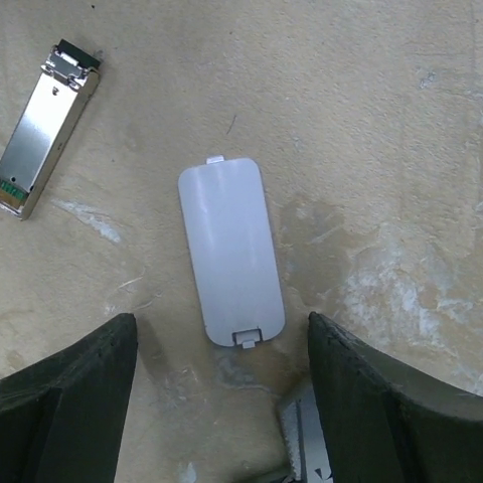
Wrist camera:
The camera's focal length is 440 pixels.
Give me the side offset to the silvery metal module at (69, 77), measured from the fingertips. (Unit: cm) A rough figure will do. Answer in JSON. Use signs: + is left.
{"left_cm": 5}

